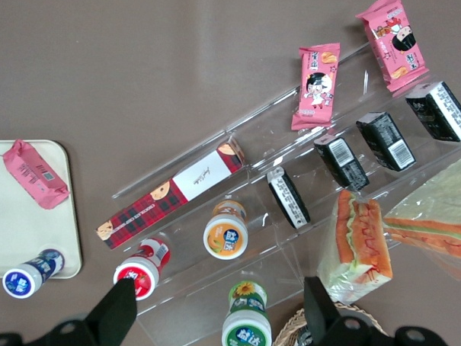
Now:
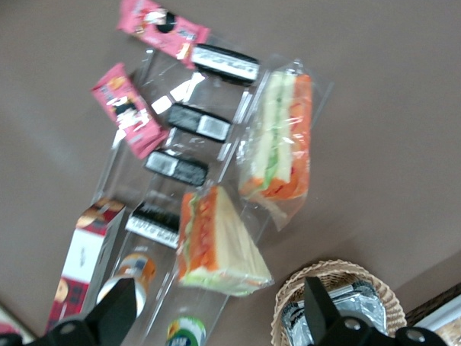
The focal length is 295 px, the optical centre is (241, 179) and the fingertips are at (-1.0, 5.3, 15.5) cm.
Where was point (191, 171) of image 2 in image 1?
[357, 174]
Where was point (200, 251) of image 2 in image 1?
[368, 250]
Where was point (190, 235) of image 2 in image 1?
[352, 229]
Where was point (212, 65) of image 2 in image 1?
[441, 109]
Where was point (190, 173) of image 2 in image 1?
[355, 175]
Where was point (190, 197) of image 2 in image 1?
[349, 195]
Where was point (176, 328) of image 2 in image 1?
[251, 290]
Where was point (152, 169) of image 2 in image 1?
[330, 150]
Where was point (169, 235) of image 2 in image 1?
[297, 211]
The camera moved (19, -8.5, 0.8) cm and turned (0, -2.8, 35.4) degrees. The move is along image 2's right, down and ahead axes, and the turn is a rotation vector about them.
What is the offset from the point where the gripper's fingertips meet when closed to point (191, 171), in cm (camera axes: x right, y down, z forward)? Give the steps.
In image 1: (357, 174)
Lens distortion: small
With the camera's turn undone = (357, 174) rotated by (0, 2.8, -35.4) degrees = (348, 102)
Shift in x = 348 - 191 = 157 px
Pixels from centre = 348 - 241 = 107 px
Depth = (focal length * move right - pixels from centre * move ahead) / shift = (295 * 19 - 107 * 0.8) / 157 = (5605 - 85.6) / 157 = 5519.4 / 157 = 35.2 cm
Right of the camera = (x - centre x) * depth / focal length = (191 - 241) * 35.2 / 295 = -6.0 cm
Down from the camera = (y - centre y) * depth / focal length = (171 - 179) * 35.2 / 295 = -1.0 cm
From the fingertips = (right, down, depth) - fingertips = (-6.0, -1.0, 35.2) - (-1.0, 5.3, 15.5) = (-5.0, -6.3, 19.7) cm
Would the fingertips close on that exact spot? no
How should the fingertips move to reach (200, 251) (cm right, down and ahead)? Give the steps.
In image 1: (368, 250)
Lens distortion: small
With the camera's turn undone = (368, 250) rotated by (0, 2.8, -35.4) degrees = (403, 159)
Shift in x = 403 - 200 = 203 px
Pixels from centre = 403 - 241 = 162 px
Depth = (focal length * move right - pixels from centre * move ahead) / shift = (295 * 19 - 162 * 0.8) / 203 = (5605 - 129.6) / 203 = 5475.4 / 203 = 27.0 cm
Right of the camera = (x - centre x) * depth / focal length = (200 - 241) * 27.0 / 295 = -3.8 cm
Down from the camera = (y - centre y) * depth / focal length = (251 - 179) * 27.0 / 295 = 6.6 cm
From the fingertips = (right, down, depth) - fingertips = (-3.8, 6.6, 27.0) - (-1.0, 5.3, 15.5) = (-2.8, 1.3, 11.5) cm
Would the fingertips close on that exact spot? no
